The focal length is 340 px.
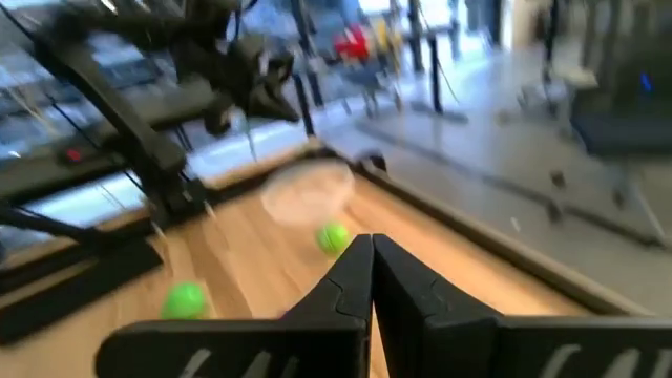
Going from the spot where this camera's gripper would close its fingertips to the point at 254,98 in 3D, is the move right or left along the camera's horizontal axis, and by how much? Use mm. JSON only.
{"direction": "left", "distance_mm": 146}

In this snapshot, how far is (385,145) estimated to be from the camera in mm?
3331

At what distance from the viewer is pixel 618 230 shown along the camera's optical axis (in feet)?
5.83

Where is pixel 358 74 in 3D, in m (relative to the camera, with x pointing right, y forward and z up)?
(0.190, 4.021, 1.380)

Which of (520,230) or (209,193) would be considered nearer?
(209,193)

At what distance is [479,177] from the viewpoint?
249.8cm

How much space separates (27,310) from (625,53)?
303.4cm

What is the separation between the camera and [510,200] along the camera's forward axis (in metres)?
2.19

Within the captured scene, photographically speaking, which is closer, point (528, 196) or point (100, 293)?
point (100, 293)

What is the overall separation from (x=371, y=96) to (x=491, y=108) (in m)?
1.38

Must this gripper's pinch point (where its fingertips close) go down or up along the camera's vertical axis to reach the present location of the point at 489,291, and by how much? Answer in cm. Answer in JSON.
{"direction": "down", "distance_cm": 11.0}

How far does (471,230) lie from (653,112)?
2.22m

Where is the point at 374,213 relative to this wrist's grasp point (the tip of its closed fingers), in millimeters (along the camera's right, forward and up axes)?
(49, 529, -23)

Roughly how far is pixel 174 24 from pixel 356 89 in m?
3.76

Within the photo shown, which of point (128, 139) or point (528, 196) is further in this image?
point (528, 196)

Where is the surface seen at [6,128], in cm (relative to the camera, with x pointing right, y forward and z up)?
(-248.9, 251.0, 46.4)

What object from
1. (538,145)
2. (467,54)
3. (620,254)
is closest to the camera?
(620,254)

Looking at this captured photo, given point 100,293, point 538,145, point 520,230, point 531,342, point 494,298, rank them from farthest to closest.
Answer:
point 538,145 → point 520,230 → point 100,293 → point 494,298 → point 531,342

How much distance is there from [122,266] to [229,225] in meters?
0.20

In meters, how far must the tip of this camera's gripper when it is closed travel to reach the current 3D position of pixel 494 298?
0.38

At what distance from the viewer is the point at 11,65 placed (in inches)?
95.62

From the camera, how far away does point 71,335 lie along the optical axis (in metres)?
0.50

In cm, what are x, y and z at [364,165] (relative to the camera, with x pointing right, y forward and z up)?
(5.2, 78.8, 5.9)

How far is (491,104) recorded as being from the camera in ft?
12.27

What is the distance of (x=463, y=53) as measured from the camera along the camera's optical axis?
4.85 meters

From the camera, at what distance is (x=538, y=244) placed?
1806 millimetres

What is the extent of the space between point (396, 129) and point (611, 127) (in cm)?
200.9
